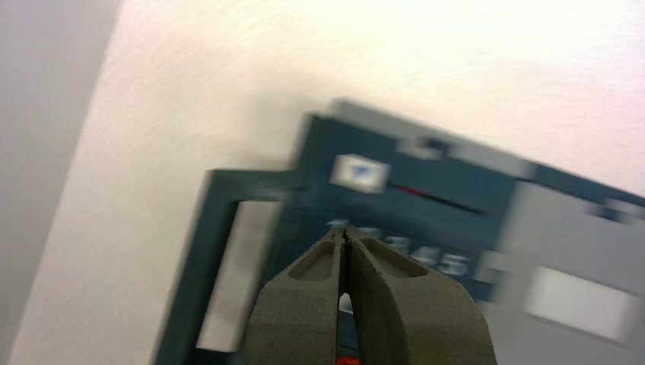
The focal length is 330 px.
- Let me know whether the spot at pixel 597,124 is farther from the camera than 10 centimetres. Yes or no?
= yes
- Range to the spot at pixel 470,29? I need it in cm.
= 24.9
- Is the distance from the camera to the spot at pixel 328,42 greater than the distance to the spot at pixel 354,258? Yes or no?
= yes
